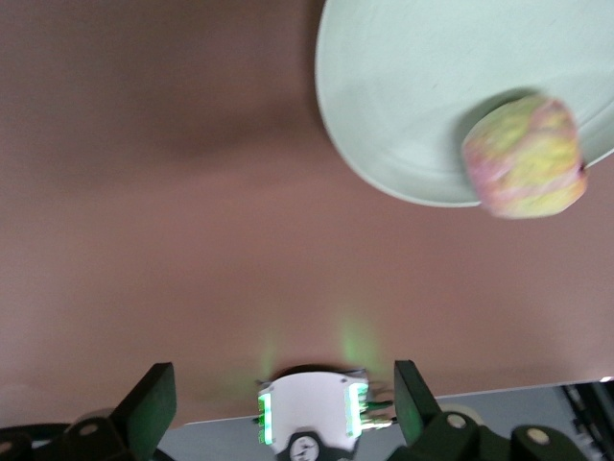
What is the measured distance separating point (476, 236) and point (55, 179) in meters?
0.375

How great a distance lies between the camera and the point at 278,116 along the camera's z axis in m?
0.257

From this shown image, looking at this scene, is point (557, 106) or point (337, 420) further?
point (337, 420)

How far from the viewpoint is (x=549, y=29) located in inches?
8.58

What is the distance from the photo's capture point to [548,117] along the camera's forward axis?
22.0 cm

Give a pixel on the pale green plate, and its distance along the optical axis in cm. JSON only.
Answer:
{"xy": [403, 107], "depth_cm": 25.2}

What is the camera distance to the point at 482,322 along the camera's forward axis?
1.645ft

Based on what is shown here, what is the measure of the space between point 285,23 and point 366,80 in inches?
2.36

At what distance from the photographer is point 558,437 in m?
0.093

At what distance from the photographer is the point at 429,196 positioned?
29.4 cm

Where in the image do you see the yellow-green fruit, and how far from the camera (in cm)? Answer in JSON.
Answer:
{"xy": [524, 155], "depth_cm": 21.7}

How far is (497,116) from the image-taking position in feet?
0.781

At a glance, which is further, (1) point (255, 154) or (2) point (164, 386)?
(1) point (255, 154)

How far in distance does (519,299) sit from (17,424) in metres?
0.973

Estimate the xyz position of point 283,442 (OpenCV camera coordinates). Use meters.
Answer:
(-0.039, 0.314, 0.551)

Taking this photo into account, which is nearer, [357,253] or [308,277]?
[357,253]

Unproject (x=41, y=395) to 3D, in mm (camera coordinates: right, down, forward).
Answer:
(-466, 284, 641)

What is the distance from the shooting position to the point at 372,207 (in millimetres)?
328

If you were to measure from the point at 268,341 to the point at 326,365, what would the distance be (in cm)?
12.7
